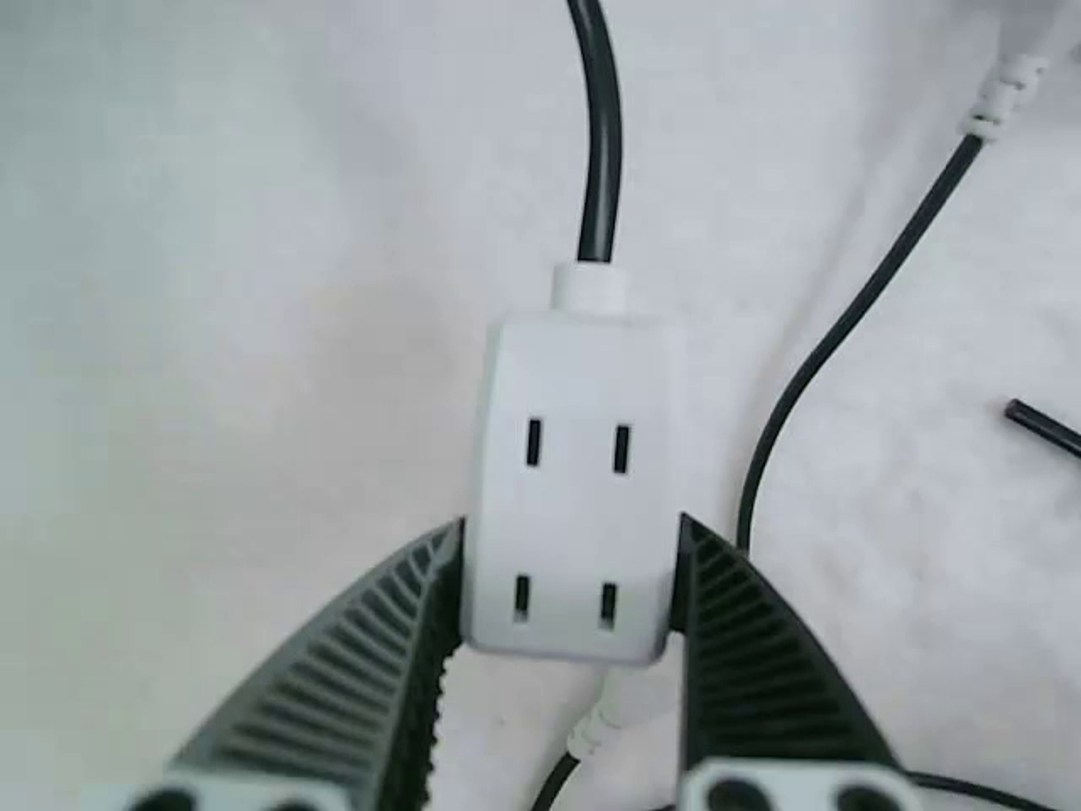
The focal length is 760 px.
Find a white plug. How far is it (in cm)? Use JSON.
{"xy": [571, 527], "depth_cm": 11.0}
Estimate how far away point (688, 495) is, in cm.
19.2
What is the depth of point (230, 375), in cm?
20.8
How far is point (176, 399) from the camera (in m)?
0.21
